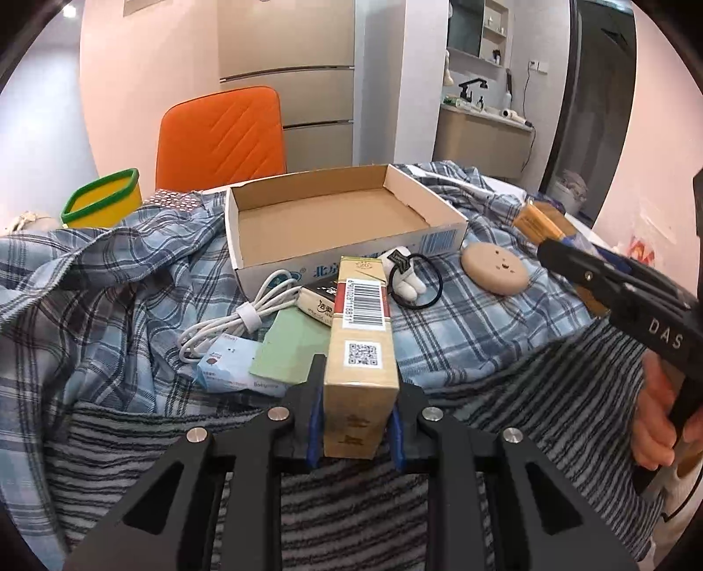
Quick one: depth of the spot at x=179, y=418, in centimetres? Roughly is fine.
12cm
depth check: the spot at x=484, y=212 vs the barcoded carton at x=361, y=342, which is farther
the spot at x=484, y=212
How far is it from the barcoded carton at x=361, y=342 over to the spot at x=484, y=212, in centimetres? Roughly is fine.
35cm
How far does the camera sit from the spot at x=118, y=279, in centimetres? Roughly is fine.
16cm
What is the distance between the camera and the spot at x=382, y=200, in centimetres? Roughly is fine.
37cm
What's the camera depth reading for the spot at x=302, y=362, in centimetres? Roughly is fine.
15cm
Who is nearer to the camera, the spot at x=393, y=92 or the spot at x=410, y=228?
the spot at x=410, y=228
